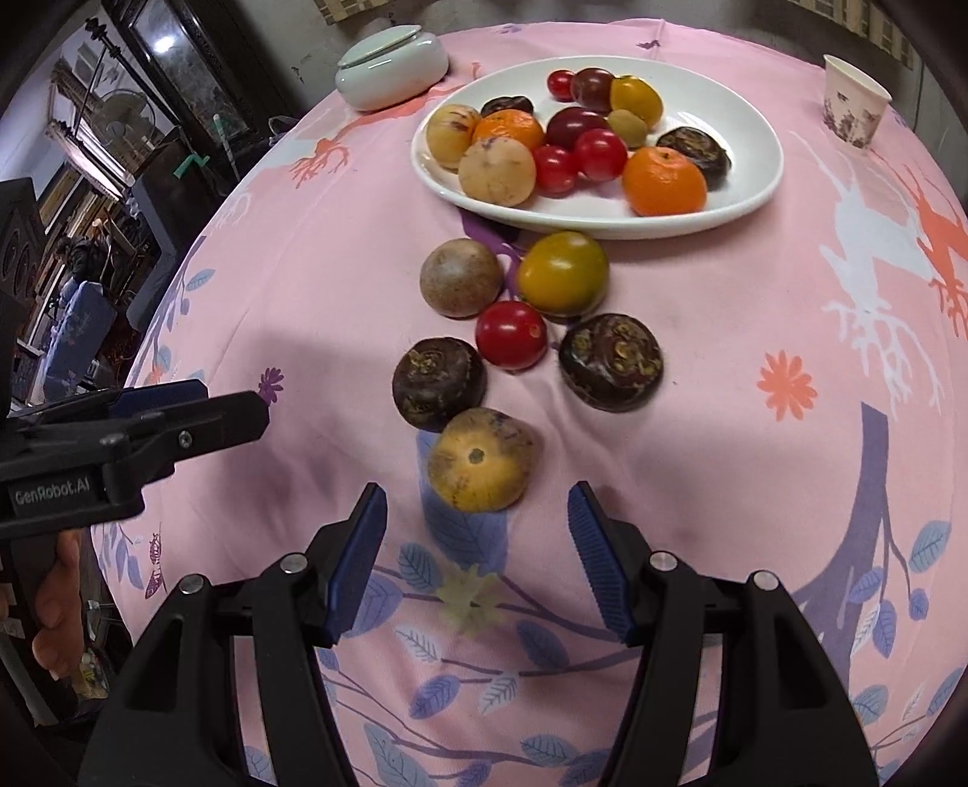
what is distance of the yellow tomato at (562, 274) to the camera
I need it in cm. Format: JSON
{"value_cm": 14.3}
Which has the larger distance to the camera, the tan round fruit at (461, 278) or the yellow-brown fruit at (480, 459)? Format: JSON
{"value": "tan round fruit"}
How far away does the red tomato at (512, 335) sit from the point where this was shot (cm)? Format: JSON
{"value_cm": 14.8}
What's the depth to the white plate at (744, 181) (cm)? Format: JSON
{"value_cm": 15.4}
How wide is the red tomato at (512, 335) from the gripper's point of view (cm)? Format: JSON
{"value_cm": 3.0}
